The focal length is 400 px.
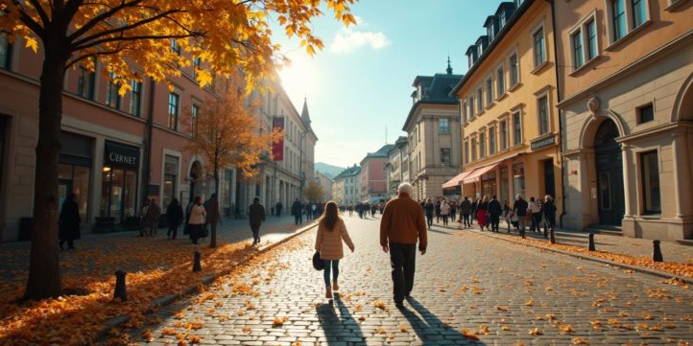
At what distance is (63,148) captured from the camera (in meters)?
15.9

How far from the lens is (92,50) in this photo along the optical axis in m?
7.30

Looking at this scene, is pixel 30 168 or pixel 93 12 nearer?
pixel 93 12

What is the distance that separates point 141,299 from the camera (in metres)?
5.95

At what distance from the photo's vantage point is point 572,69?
60.3ft

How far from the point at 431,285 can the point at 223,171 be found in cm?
2517

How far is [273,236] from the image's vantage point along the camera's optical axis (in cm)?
1810

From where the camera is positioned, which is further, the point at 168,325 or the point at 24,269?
the point at 24,269

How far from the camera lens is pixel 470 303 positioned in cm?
596

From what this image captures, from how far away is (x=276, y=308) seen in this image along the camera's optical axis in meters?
5.76

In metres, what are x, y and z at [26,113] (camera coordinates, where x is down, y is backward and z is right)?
(-2.07, -13.93, -11.15)

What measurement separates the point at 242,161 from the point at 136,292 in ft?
32.0

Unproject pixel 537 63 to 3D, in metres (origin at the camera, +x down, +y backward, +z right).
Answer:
(-6.05, -21.82, 10.60)

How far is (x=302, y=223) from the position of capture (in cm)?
3074

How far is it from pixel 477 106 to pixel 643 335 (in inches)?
1144

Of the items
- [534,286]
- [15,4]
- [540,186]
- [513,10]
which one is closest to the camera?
[15,4]

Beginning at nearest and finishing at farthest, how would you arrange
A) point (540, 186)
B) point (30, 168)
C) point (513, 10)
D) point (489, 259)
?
point (489, 259), point (30, 168), point (540, 186), point (513, 10)

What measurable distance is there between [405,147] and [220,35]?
66.9 m

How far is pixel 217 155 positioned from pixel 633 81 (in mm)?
15716

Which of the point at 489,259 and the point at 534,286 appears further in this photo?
the point at 489,259

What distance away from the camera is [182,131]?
80.9ft

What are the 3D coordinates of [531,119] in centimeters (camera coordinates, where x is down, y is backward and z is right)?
(-306, -2246, 1054)

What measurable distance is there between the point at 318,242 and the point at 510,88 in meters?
22.1
